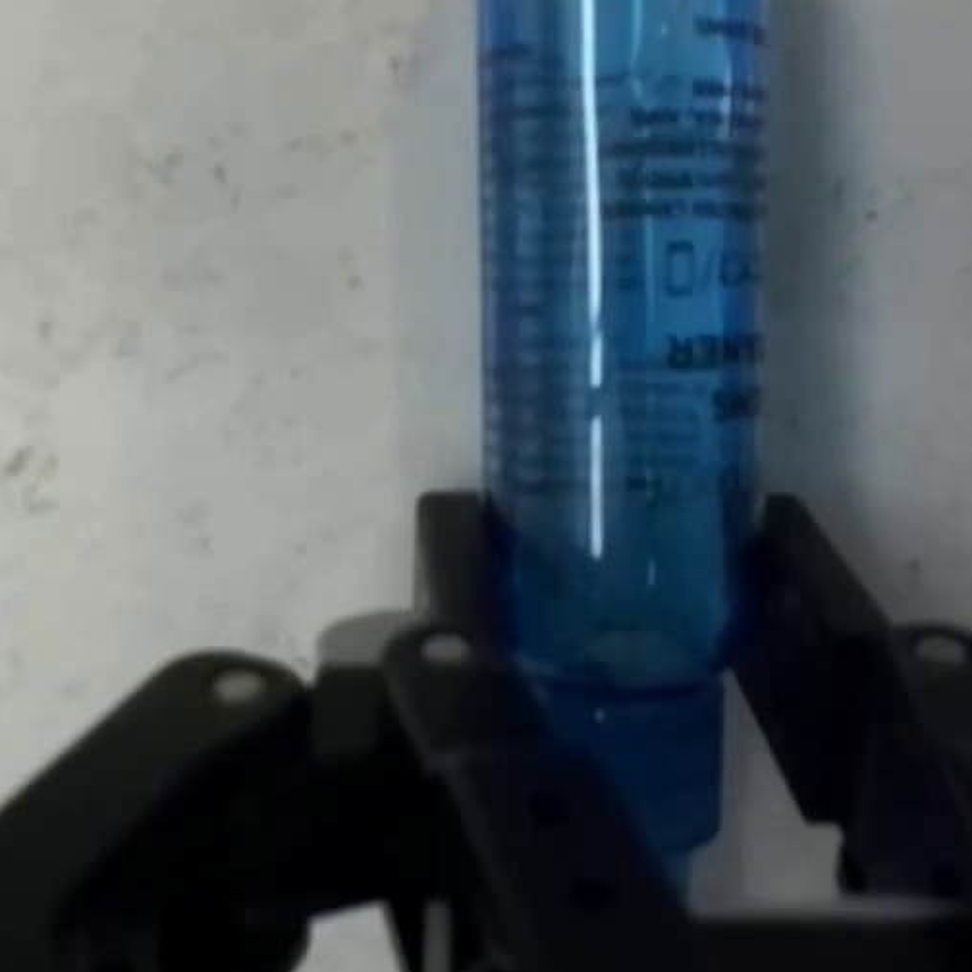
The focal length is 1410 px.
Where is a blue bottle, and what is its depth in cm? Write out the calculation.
Location: (623, 259)
Edges: (481, 367), (756, 367)
Size in the image = 756 - 481 = 275 px
Actual size ~ 2.9 cm
Depth = focal length * actual size / size in the image = 1410 * 2.9 / 275 = 14.9 cm
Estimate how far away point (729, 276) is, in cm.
14.8
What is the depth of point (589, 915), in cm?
8.7
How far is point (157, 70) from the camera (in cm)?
17.0
